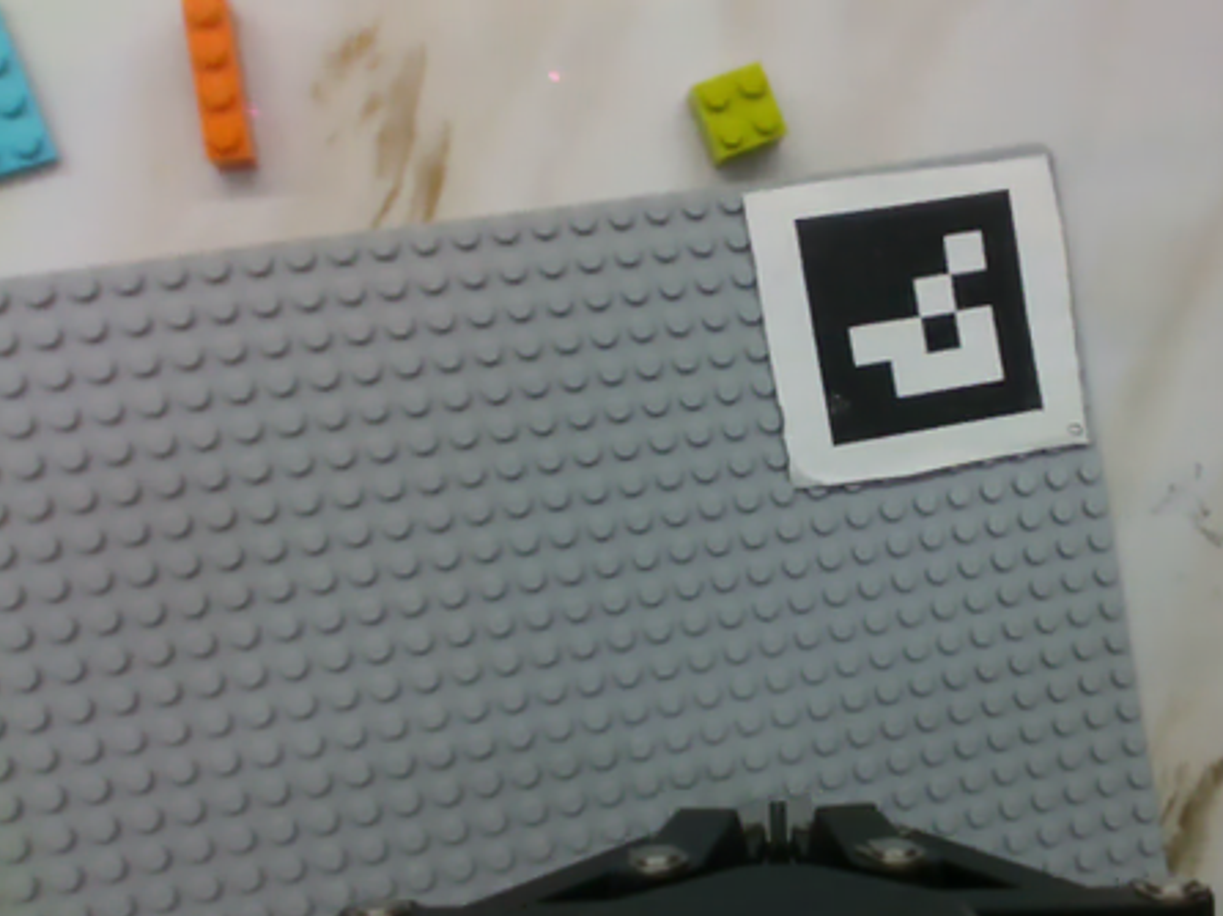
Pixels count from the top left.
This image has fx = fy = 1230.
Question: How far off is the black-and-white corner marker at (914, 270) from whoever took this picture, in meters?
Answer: Its depth is about 0.275 meters.

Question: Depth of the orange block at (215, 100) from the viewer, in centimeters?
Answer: The depth is 23.6 centimeters.

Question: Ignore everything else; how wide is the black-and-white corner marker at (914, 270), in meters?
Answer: About 0.071 meters.

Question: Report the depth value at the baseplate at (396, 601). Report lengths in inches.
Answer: Looks like 10.0 inches.

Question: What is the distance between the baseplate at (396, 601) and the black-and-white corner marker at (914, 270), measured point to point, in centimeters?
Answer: Best guess: 13.1 centimeters.

